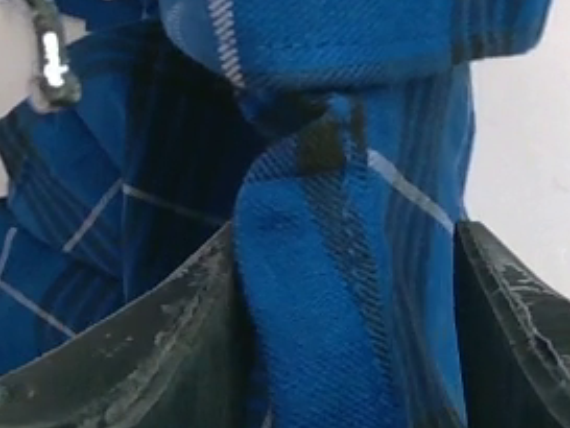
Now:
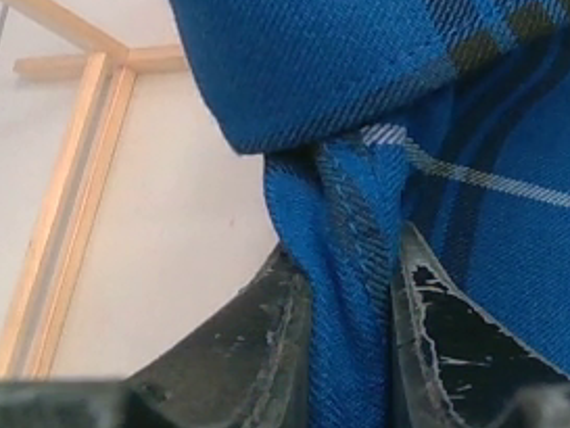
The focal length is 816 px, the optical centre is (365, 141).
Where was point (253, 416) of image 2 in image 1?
on the gripper
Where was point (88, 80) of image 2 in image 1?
out of view
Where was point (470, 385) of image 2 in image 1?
on the gripper
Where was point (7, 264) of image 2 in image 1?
out of view
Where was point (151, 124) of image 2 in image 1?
out of view
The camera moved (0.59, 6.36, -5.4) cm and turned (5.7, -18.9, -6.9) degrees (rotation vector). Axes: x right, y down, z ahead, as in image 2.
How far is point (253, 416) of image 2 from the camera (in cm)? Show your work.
Same point in image 1: it moves with the camera, so can't triangulate
Depth by eye ≈ 6.7 cm
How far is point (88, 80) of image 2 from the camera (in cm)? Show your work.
Same point in image 1: out of view, so can't triangulate
Depth by eye ≈ 63.5 cm
